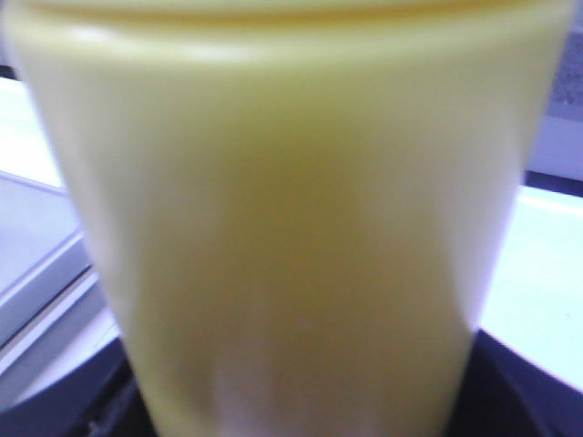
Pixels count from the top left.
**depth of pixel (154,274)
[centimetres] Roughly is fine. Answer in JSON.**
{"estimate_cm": 5}

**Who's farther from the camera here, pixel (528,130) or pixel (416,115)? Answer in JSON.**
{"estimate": "pixel (528,130)"}

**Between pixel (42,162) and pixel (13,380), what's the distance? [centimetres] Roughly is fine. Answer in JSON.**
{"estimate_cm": 17}

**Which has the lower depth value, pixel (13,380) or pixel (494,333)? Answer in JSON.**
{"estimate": "pixel (13,380)"}

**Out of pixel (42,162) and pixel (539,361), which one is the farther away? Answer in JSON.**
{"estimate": "pixel (42,162)"}

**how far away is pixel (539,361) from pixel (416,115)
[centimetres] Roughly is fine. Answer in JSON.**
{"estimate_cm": 18}

